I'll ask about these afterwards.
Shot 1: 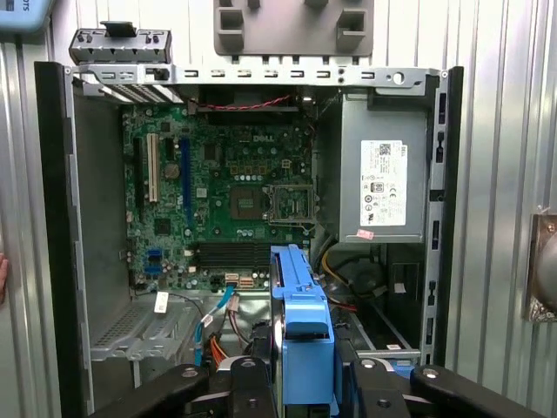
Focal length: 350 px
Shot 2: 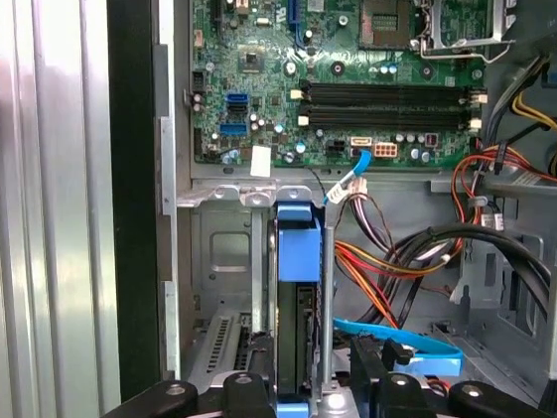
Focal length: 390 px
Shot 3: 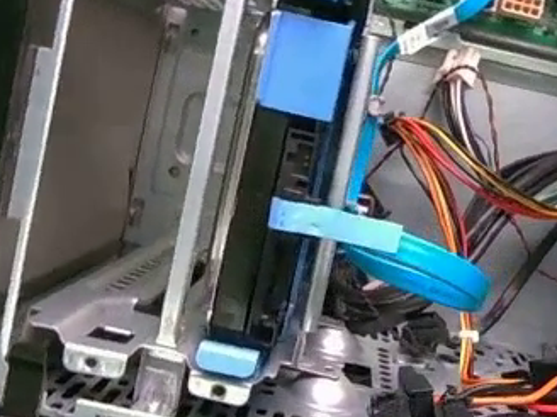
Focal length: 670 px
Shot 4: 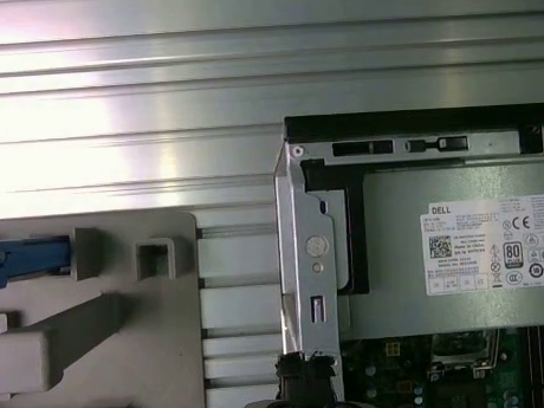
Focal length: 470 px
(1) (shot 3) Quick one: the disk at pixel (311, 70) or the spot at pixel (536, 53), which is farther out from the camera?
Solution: the spot at pixel (536, 53)
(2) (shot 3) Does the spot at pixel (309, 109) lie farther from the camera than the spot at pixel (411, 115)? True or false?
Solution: false
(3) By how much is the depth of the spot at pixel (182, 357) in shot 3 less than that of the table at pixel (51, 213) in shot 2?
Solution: 6.2 in
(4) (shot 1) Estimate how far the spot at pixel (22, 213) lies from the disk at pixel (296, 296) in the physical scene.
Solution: 18.9 in
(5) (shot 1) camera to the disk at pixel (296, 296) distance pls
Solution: 5.7 in
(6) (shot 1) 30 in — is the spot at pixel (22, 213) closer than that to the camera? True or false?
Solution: true
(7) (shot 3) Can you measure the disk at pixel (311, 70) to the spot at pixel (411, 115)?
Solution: 6.1 in
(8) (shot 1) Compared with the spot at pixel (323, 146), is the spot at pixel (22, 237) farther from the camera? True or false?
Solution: true
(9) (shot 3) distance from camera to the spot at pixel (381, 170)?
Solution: 12.9 in
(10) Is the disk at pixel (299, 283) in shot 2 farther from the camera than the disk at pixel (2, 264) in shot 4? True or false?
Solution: false
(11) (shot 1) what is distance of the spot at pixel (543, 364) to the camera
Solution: 20.1 in
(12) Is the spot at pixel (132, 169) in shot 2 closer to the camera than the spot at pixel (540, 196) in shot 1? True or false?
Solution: true
